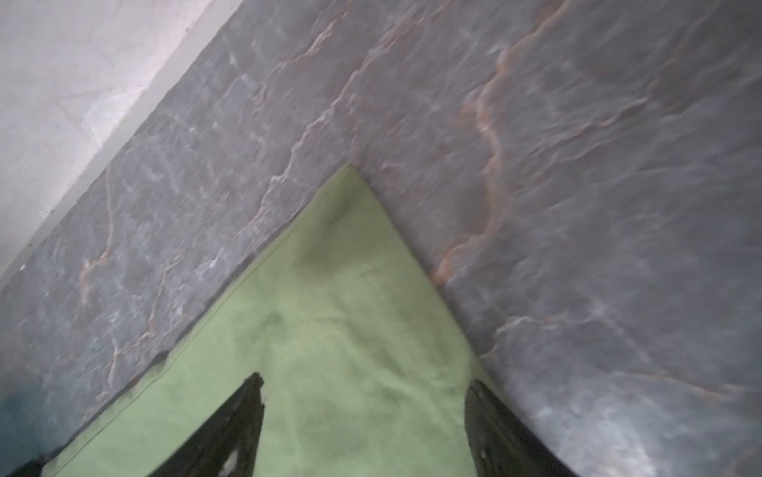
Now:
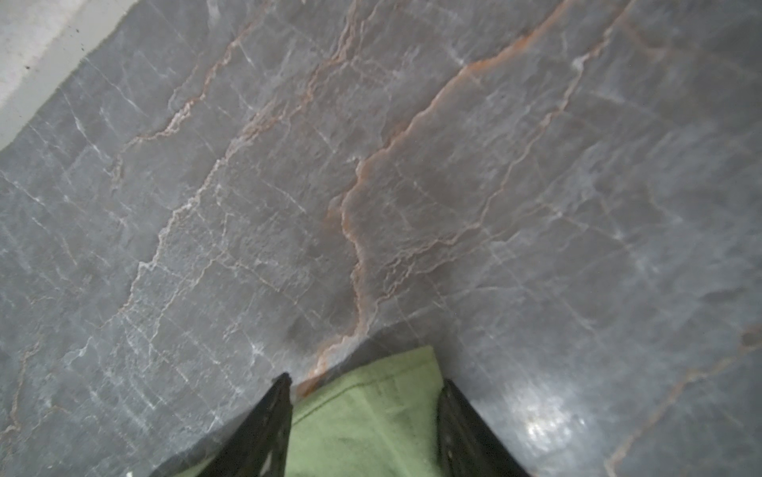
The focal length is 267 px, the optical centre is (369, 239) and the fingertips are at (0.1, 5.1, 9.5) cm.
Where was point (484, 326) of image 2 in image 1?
[646, 214]
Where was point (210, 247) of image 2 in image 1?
[339, 155]
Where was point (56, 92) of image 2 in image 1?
[217, 34]
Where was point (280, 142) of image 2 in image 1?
[418, 45]
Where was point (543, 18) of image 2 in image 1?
out of view
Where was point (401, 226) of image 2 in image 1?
[546, 112]
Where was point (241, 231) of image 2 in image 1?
[371, 136]
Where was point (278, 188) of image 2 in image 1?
[412, 90]
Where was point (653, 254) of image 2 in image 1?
out of view
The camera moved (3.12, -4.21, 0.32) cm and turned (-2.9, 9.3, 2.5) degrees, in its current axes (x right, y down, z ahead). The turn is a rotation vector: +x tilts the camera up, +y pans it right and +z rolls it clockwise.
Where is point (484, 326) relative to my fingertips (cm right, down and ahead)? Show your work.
In image 1: (646, 214)
Lens distortion: small
Corrected for the turn = (646, 214) rotated by (2.9, -9.3, -2.5) degrees = (568, 195)
Parallax in y = 195 - 326 = -131 px
Pixels from centre = 195 - 239 = -44 px
Depth = (focal length * move down - pixels from centre * move ahead) / parallax = (267 * (-4.21) - (-44) * 0.32) / (-131) = (-1124.07 - (-14.08)) / (-131) = -1109.99 / (-131) = 8.5 cm
Right of the camera: about 3.7 cm
Down from the camera: about 2.6 cm
Offset = (right, down, depth) - fingertips = (3.7, 2.6, 8.5) - (0.1, 5.1, 9.5) = (3.6, -2.5, -1.0) cm
Is that point where the fingertips would close? no
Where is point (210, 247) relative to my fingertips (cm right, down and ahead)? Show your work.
In image 1: (339, 155)
Lens distortion: small
Corrected for the turn = (339, 155) rotated by (2.9, -9.3, -2.5) degrees = (289, 139)
Parallax in y = 139 - 247 = -108 px
Pixels from centre = 139 - 239 = -100 px
Depth = (focal length * move down - pixels from centre * move ahead) / parallax = (267 * (-4.21) - (-100) * 0.32) / (-108) = (-1124.07 - (-32)) / (-108) = -1092.07 / (-108) = 10.1 cm
Right of the camera = (x - centre x) * depth / focal length = (210 - 369) * 10.1 / 267 = -6.0 cm
Down from the camera = (y - centre y) * depth / focal length = (247 - 239) * 10.1 / 267 = 0.3 cm
Offset = (right, down, depth) - fingertips = (-6.0, 0.3, 10.1) - (0.1, 5.1, 9.5) = (-6.1, -4.8, 0.6) cm
Is that point where the fingertips would close? no
